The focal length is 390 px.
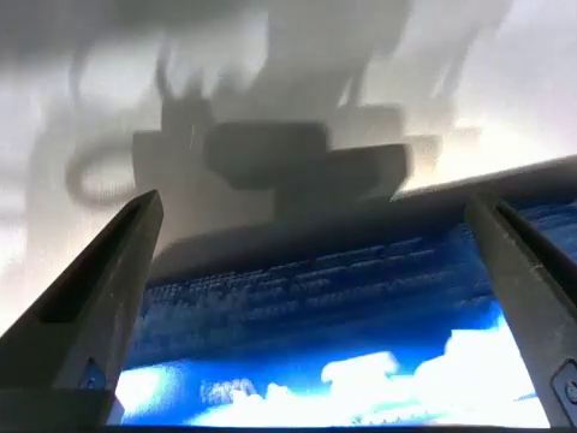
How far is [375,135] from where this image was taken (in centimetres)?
15.7

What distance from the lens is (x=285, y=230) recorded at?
166 millimetres

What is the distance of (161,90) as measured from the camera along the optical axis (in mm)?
149

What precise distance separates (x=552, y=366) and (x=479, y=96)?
0.11 meters

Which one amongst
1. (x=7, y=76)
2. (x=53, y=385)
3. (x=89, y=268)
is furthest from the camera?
(x=7, y=76)

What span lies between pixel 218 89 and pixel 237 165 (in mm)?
30

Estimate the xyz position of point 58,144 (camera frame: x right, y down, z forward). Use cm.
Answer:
(-9.0, -2.8, 15.1)

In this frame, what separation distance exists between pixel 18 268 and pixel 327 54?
0.507ft

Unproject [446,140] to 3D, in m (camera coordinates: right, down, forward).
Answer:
(0.064, -0.031, 0.158)

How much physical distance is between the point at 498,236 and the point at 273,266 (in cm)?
9.1

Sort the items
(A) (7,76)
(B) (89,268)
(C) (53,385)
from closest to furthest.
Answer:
1. (C) (53,385)
2. (B) (89,268)
3. (A) (7,76)

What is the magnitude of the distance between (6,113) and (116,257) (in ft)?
0.32

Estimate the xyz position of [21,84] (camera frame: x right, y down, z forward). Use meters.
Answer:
(-0.101, -0.049, 0.145)

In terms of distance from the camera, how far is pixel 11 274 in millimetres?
164

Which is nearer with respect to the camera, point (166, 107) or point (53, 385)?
point (53, 385)

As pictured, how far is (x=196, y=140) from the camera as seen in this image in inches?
6.08

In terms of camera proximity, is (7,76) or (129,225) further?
(7,76)

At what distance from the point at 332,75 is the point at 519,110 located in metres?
0.08

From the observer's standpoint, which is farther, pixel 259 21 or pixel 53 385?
pixel 259 21

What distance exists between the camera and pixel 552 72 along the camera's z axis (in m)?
0.15

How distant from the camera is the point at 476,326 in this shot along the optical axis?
0.12m

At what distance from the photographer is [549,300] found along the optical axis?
0.281ft

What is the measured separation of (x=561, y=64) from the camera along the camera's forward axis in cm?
15.3
